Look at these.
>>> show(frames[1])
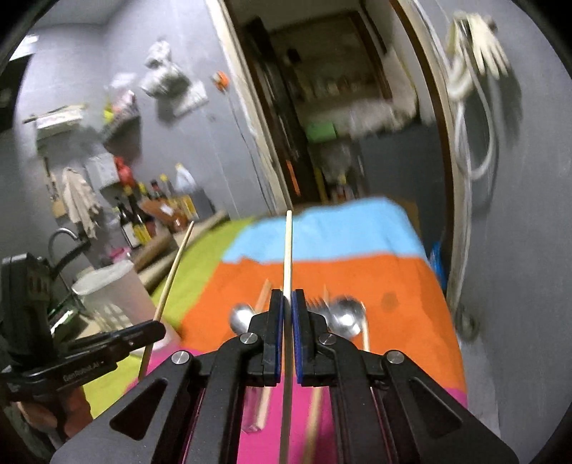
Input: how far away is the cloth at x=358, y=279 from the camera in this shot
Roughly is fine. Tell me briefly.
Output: 274 mm or so.
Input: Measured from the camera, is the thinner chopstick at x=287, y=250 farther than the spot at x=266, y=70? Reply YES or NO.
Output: NO
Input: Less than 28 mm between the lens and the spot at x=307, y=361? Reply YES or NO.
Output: NO
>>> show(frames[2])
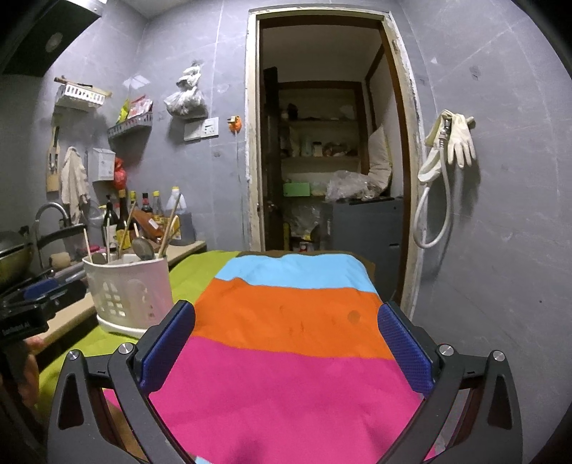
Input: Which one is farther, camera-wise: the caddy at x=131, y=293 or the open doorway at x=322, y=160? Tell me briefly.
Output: the open doorway
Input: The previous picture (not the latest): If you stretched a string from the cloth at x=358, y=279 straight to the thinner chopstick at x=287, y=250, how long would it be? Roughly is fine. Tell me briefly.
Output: They're about 158 mm apart.
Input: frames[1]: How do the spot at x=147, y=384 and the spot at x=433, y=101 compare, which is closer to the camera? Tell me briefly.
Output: The spot at x=147, y=384, I think.
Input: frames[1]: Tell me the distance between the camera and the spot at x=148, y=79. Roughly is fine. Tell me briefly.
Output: Estimated at 582 mm.
